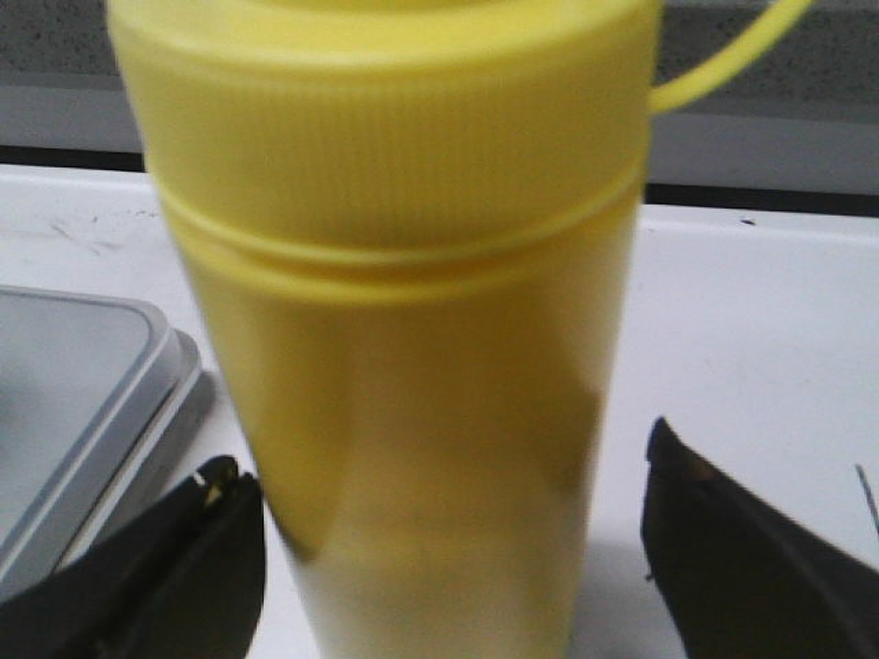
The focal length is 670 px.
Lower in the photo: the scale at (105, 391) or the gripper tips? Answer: the gripper tips
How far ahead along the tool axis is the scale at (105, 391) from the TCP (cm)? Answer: 8
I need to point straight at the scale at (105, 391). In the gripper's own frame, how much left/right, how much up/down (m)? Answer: left by 0.10 and down by 0.02
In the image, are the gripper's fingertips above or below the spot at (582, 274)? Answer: below
